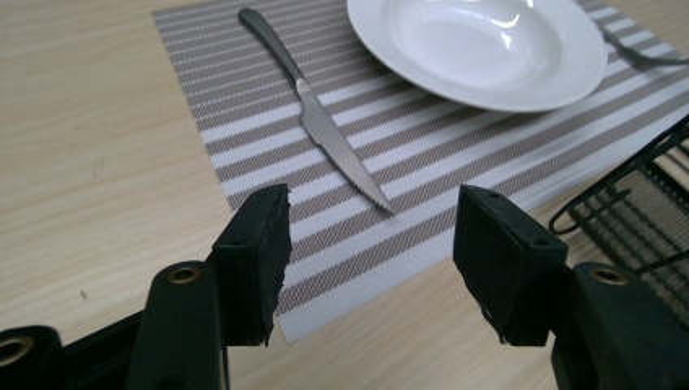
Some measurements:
<question>Let me know the depth of the knife at (320,122).</question>
<answer>25 cm</answer>
<question>The mat at (268,104) is further than pixel (579,225) by how much?</question>
<answer>5 cm</answer>
<question>Any idea how far the mat at (268,104) is from the plate at (478,49)?</question>
<answer>19 cm</answer>
<question>Need to know if the plate at (478,49) is further from the camera than pixel (103,73).</question>
<answer>yes</answer>
<question>Can you tell how far pixel (280,98) is from the camera?</question>
<answer>26 cm</answer>
<question>Would you say pixel (348,135) or pixel (501,291) is farther from the camera?</question>
<answer>pixel (348,135)</answer>
